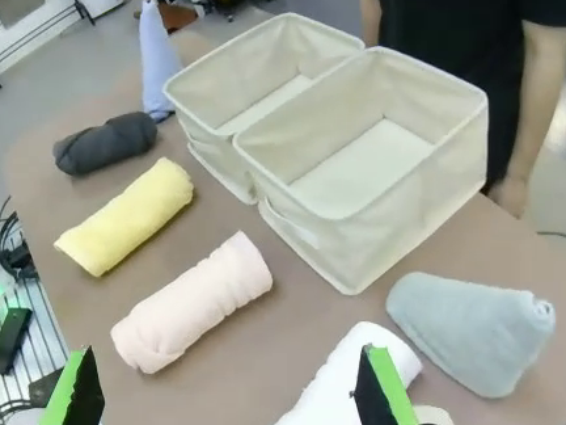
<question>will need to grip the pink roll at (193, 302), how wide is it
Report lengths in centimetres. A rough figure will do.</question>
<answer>about 8 centimetres</answer>
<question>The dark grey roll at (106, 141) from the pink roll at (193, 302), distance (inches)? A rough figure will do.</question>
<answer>about 17 inches</answer>
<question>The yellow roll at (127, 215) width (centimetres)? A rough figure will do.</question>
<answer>about 8 centimetres</answer>
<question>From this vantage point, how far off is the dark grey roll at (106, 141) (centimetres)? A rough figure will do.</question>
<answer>about 87 centimetres</answer>
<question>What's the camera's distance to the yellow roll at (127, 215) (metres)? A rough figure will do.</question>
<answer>about 0.71 metres</answer>
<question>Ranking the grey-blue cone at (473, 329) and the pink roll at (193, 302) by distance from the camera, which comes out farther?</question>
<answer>the pink roll</answer>
